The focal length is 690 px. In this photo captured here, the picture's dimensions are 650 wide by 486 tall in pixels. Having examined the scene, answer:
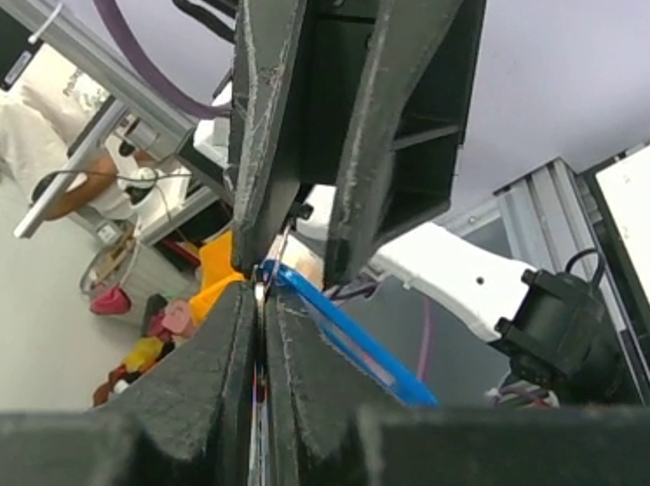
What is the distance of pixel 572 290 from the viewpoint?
573 mm

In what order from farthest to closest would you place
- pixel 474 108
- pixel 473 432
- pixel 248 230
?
pixel 474 108 > pixel 248 230 > pixel 473 432

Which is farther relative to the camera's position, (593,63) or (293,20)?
(593,63)

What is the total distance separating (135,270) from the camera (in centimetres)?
278.9

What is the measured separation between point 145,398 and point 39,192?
1.008m

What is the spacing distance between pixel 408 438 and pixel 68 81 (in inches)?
63.59

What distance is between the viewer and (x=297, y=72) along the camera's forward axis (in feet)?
0.559

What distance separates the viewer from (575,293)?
1.878 feet

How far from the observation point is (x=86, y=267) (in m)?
2.906

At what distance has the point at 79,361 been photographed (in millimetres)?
2660

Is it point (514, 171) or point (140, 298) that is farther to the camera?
point (140, 298)

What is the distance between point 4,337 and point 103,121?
180.6cm

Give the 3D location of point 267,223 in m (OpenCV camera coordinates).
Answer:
(-0.013, -0.004, 0.157)

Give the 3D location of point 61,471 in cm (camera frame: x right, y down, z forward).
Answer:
(-1.2, 1.1, 3.2)

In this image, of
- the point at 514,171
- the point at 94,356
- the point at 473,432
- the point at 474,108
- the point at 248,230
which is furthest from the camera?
the point at 94,356

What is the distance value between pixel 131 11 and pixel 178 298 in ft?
7.585

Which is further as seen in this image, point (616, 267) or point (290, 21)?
point (616, 267)

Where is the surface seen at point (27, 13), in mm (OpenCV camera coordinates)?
(-307, -237, 674)

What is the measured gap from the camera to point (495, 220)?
2.879 ft

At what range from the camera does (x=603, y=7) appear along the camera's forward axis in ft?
2.310

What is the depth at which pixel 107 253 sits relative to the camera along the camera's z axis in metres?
2.935

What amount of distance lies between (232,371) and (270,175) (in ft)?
0.217

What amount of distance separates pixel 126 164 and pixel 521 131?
3.140 feet
